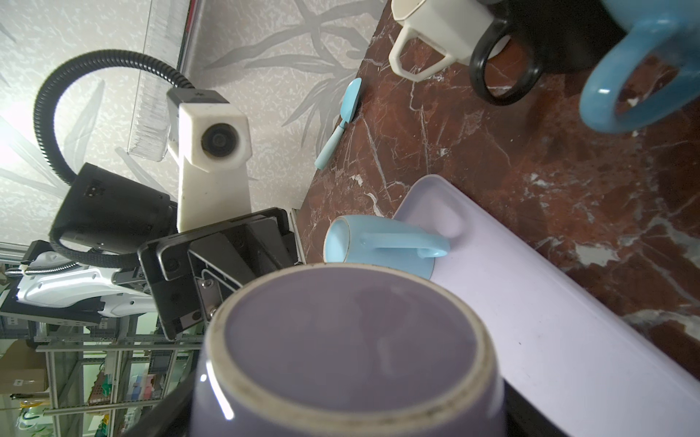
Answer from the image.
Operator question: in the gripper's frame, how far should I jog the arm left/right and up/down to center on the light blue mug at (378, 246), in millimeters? 38 mm to the right, 39 mm down.
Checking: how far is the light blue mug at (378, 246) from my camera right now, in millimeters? Approx. 235 mm.
